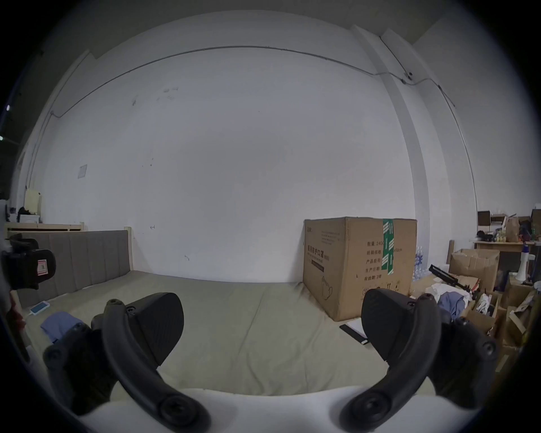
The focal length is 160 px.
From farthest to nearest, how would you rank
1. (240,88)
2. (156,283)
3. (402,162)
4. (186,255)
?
(402,162), (240,88), (186,255), (156,283)

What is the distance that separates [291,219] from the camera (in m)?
1.238

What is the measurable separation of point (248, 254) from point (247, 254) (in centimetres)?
1.1

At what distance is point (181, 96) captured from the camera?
45.84 inches

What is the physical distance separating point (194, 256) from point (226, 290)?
394 millimetres

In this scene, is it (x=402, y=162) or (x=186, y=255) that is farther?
(x=402, y=162)

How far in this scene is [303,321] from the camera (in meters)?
0.631

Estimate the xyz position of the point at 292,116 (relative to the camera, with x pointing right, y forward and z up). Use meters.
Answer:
(0.199, 1.276, 0.924)

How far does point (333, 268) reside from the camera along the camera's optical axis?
2.342 ft

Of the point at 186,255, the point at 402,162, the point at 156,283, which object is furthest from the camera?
the point at 402,162

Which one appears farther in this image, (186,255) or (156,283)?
(186,255)

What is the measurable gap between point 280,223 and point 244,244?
31.7 cm

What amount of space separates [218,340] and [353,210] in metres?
1.366

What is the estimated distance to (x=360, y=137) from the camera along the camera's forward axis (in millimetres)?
1364

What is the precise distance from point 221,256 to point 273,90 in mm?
1604

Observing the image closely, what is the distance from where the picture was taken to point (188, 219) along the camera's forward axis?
1.147 meters

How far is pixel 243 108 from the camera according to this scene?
4.031 feet

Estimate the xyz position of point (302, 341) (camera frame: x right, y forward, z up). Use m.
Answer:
(0.123, 0.483, -0.476)

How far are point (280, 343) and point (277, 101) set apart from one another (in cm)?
175.2

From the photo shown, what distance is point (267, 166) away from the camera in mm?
1232

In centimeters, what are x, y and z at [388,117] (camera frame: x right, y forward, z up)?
(156.5, 146.6, 132.1)

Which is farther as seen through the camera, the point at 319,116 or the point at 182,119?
the point at 319,116

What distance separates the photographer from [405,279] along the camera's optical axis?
0.650 m
